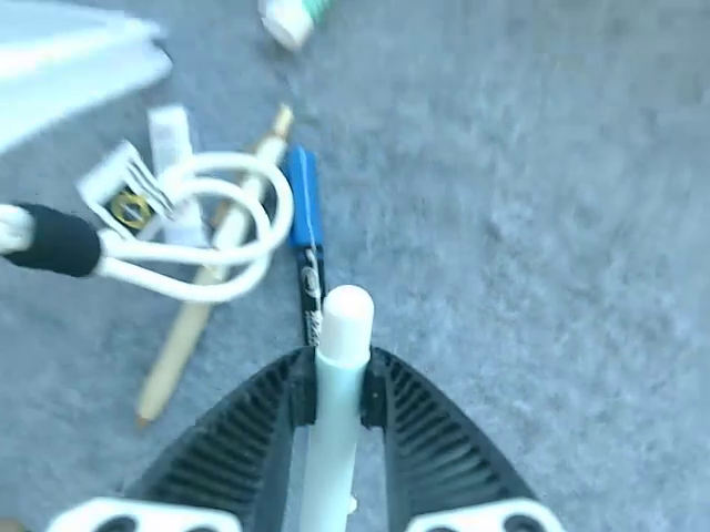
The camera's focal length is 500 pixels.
**Does the white pen at 338,333 sit beyond the 30 centimeters mark from the camera?**
No

**Depth check: is the spot at pixel 631,498 in front of the spot at pixel 352,74 from the camera's point of view?**
Yes

**The spot at pixel 585,348 — depth, in cm?**
20.1 centimeters

**Report the depth value at the spot at pixel 598,205. Answer in cm.**
20.8 centimeters

**Find the distance between the spot at pixel 571,314 and the camera. Answer in cm.**
20.3 centimeters

**what depth is the spot at pixel 565,263 at
Answer in cm.**
20.5 centimeters

**What depth does the camera see the spot at pixel 330,122 at, in cm?**
22.1 centimeters

